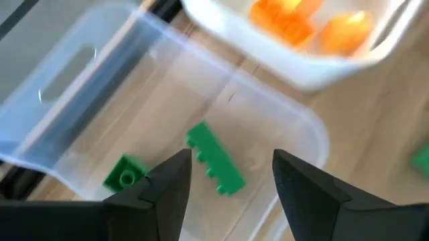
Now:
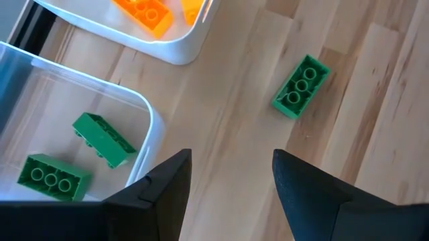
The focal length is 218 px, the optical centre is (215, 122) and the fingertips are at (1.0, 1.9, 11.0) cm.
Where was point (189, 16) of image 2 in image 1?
[337, 44]
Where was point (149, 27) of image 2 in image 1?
[292, 42]
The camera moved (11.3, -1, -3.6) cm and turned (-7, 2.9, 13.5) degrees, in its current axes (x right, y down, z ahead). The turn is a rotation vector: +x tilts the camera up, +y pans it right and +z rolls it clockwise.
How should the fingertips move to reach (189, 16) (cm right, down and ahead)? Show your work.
In image 1: (337, 44)
Lens distortion: small
With the camera's turn undone = (337, 44) rotated by (7, -2.9, -13.5) degrees = (305, -12)
Disparity in x = 305 − 189 = 116 px
Pixels from centre = 305 − 215 = 90 px
Depth = (focal length × move right − pixels from centre × move ahead) / disparity = (218 × 11.3 − 90 × (-3.6)) / 116 = (2463.4 − (-324)) / 116 = 2787.4 / 116 = 24.0 cm
Right of the camera = (x − centre x) × depth / focal length = (189 − 215) × 24.0 / 218 = -2.9 cm
Down from the camera = (y − centre y) × depth / focal length = (16 − 122) × 24.0 / 218 = -11.7 cm
Offset = (right, down, depth) − fingertips = (-2.9, -11.7, 24.0) − (1.0, 1.9, 11.0) = (-3.9, -13.6, 13.0) cm
Between the fingers? no
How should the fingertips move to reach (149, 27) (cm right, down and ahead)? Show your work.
In image 1: (292, 42)
Lens distortion: small
With the camera's turn undone = (292, 42) rotated by (7, -2.9, -13.5) degrees = (259, -4)
Disparity in x = 259 − 149 = 110 px
Pixels from centre = 259 − 215 = 44 px
Depth = (focal length × move right − pixels from centre × move ahead) / disparity = (218 × 11.3 − 44 × (-3.6)) / 110 = (2463.4 − (-158.4)) / 110 = 2621.8 / 110 = 23.8 cm
Right of the camera ≈ -7.4 cm
Down from the camera ≈ -10.5 cm
Offset = (right, down, depth) − fingertips = (-7.4, -10.5, 23.8) − (1.0, 1.9, 11.0) = (-8.4, -12.4, 12.8) cm
Between the fingers? no
